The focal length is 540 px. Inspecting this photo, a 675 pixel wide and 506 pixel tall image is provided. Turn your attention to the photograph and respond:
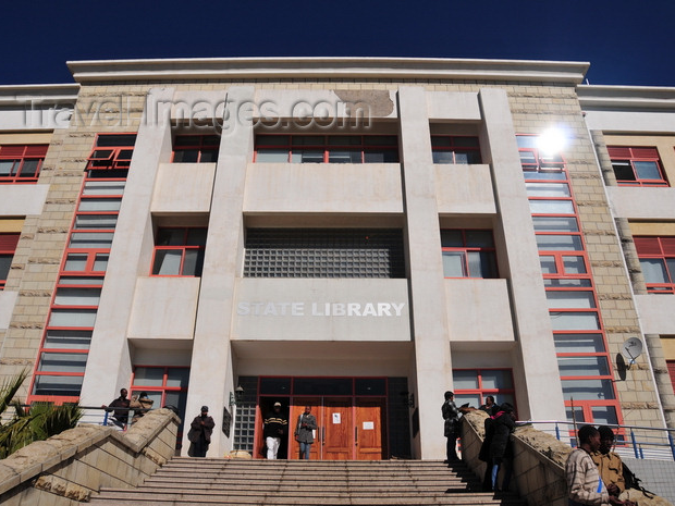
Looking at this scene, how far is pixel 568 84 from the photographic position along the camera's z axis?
20.9 meters

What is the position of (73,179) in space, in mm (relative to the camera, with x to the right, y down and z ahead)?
(-9536, -2675, 19359)

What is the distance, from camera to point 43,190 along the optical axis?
63.2ft

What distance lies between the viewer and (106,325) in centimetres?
1624

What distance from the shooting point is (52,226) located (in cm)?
1844

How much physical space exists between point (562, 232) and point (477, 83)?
6.94 metres

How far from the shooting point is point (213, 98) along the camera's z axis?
20.4 metres

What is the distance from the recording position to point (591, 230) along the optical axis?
1818 centimetres

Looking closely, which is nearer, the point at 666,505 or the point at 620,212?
the point at 666,505

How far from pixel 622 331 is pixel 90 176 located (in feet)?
61.0

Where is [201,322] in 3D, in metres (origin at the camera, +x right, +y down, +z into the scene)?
(-4.05, 2.08, 16.05)

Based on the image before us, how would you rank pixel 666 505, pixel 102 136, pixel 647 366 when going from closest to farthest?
pixel 666 505 < pixel 647 366 < pixel 102 136

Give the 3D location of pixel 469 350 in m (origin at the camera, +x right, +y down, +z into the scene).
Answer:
(4.10, 3.04, 16.74)

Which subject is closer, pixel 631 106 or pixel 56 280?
pixel 56 280

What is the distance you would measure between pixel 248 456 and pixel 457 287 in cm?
800

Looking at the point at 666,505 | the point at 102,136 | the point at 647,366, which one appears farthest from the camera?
the point at 102,136

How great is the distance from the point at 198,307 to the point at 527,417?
10.1 metres

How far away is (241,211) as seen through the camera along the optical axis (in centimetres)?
1790

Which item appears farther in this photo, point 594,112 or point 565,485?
point 594,112

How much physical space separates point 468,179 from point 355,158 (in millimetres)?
4241

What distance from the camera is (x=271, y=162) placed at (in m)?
19.9

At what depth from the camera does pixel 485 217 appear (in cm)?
1839

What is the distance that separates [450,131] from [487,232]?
4.38 metres
